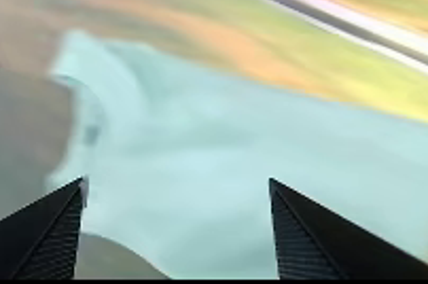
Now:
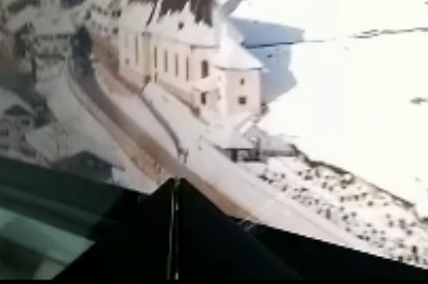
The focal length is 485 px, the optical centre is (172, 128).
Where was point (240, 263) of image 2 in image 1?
on the gripper
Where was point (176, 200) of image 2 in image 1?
on the gripper
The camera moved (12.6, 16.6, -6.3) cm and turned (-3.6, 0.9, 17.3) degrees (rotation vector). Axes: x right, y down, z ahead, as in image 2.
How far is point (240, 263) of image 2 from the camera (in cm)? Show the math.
In image 1: it moves with the camera, so can't triangulate
Estimated depth: about 12.8 cm
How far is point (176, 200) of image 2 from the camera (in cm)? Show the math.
In image 1: it moves with the camera, so can't triangulate
Estimated depth: about 17.3 cm
